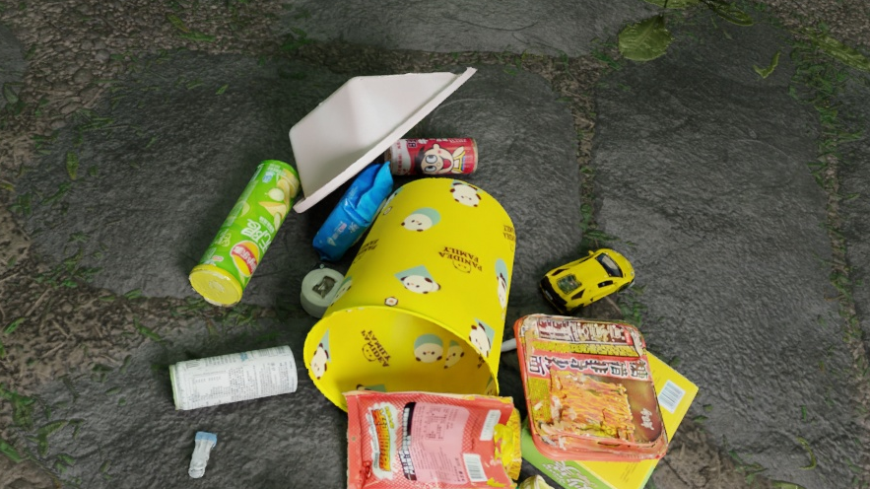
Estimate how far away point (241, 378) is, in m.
1.063
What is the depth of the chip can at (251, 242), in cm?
121.3
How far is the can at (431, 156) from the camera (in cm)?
135.5
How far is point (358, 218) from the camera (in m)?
1.183
